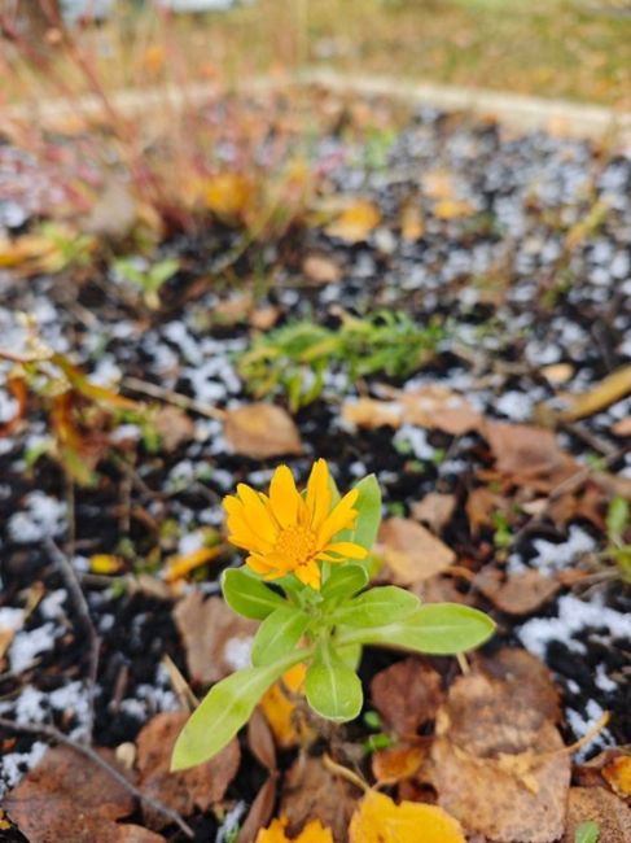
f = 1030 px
### Is distance camera to the green leaf seen at column 429, row 630 smaller than 50 cm? (yes/no)
Yes.

### i need the depth for the withered yellow leaf seen at column 402, row 822
I need it in cm.
It's about 29.6 cm away.

### distance from camera to the thin twig seen at column 86, row 621? I need it in cm.
Its depth is about 35.9 cm.

### How far is pixel column 543, row 614 from me, looking through this camera? I need it in cm.
Approximately 35.2 cm.

### Of the small green sprout seen at column 314, row 605 and the curled dry leaf seen at column 416, row 410, which sits deeper in the scene?
The curled dry leaf is the more distant one.

### Quick sanity check: pixel column 249, row 431 more than 30 cm out from the camera? (yes/no)
Yes.

### the camera and the yellow flower less than 40 cm apart? (yes/no)
Yes.

### Say the depth of pixel column 401, row 335. I need it in cm.
Pixel column 401, row 335 sits about 44.1 cm away.

